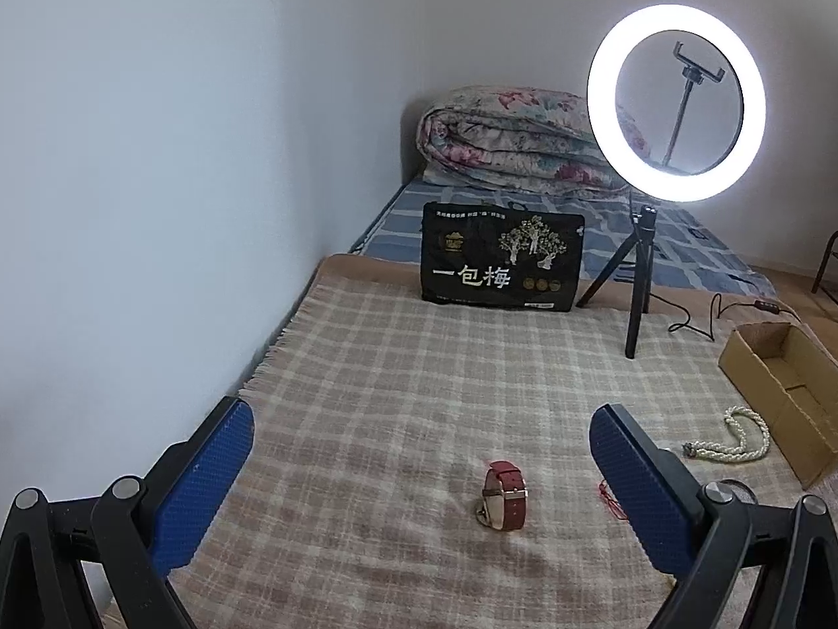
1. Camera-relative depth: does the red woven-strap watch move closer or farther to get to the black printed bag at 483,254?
Farther.
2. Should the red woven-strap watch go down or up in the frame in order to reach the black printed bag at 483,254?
Up.
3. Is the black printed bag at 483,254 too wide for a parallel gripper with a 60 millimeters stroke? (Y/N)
Y.
